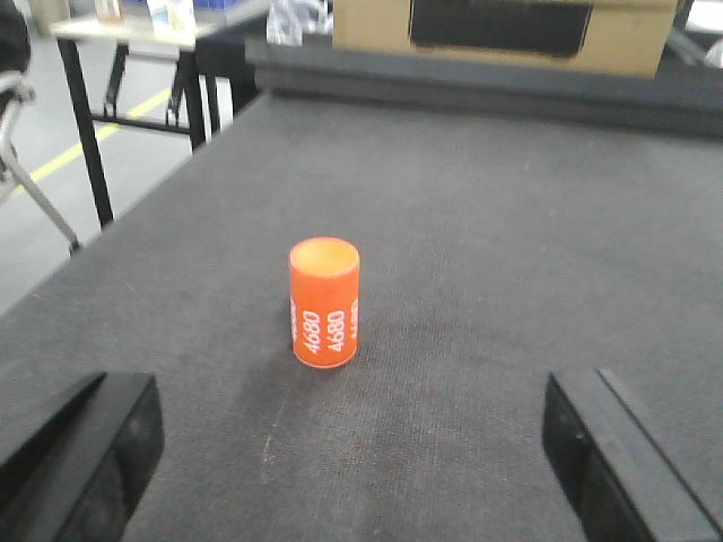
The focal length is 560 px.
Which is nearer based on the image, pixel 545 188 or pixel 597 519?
pixel 597 519

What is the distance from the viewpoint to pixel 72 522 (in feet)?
0.251

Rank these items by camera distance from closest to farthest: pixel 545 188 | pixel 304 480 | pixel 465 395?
1. pixel 304 480
2. pixel 465 395
3. pixel 545 188

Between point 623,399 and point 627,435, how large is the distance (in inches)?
0.43

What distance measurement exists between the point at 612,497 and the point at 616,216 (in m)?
0.564

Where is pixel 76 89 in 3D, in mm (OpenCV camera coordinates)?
(-714, -411, 1469)

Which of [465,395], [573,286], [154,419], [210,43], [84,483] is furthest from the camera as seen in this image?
[210,43]

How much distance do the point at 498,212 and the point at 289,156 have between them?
0.872ft

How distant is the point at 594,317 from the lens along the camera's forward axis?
449mm

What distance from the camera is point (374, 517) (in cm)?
29.8

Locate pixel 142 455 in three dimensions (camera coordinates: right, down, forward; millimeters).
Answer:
(-37, 37, 101)

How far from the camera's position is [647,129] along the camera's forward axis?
801 mm

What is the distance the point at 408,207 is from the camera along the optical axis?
1.941 ft

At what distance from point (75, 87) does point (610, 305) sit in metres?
1.443

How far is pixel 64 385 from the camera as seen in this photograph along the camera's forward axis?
0.374 metres

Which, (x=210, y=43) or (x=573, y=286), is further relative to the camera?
(x=210, y=43)

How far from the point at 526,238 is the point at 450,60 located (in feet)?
1.186

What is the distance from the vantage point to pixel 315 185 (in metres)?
0.628

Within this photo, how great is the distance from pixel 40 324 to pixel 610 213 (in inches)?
21.27

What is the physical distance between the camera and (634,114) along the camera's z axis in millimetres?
794

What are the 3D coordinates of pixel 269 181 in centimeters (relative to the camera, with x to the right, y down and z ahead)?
(-9.2, -7.5, 63.5)

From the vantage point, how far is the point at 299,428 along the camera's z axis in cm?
34.6
